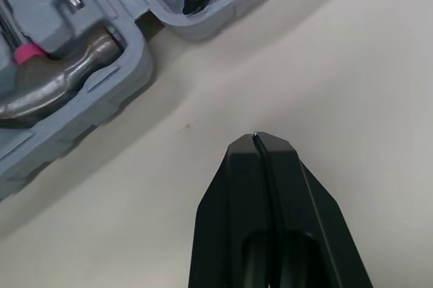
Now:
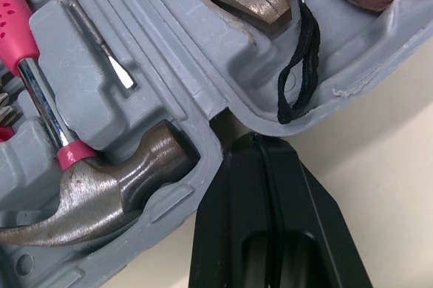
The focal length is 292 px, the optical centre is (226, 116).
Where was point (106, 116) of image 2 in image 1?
[56, 22]
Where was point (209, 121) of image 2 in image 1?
[134, 19]
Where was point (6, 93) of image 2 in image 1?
out of view
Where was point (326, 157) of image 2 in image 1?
[229, 54]
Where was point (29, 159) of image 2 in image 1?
out of view
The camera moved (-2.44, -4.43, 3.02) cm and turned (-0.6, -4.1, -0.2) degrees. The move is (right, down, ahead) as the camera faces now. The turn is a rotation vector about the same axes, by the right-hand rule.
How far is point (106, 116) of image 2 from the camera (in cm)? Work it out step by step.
Match in image 1: (56, 22)
Lens distortion: small
With the camera's turn undone = (56, 22) rotated by (0.6, 4.1, 0.2) degrees = (83, 22)
Shift in y = 22 - 116 = -94 px
Pixels from centre = 22 - 116 = -94 px
Depth = (focal length * move down - pixels from centre * move ahead) / shift = (292 * (-4.43) - (-94) * 3.02) / (-94) = (-1293.56 - (-283.88)) / (-94) = -1009.68 / (-94) = 10.7 cm
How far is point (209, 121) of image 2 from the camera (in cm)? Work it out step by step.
Match in image 1: (134, 19)
Lens distortion: small
With the camera's turn undone = (134, 19) rotated by (0.6, 4.1, 0.2) degrees = (157, 17)
Shift in y = 17 - 121 = -104 px
Pixels from centre = 17 - 116 = -99 px
Depth = (focal length * move down - pixels from centre * move ahead) / shift = (292 * (-4.43) - (-99) * 3.02) / (-104) = (-1293.56 - (-298.98)) / (-104) = -994.58 / (-104) = 9.6 cm
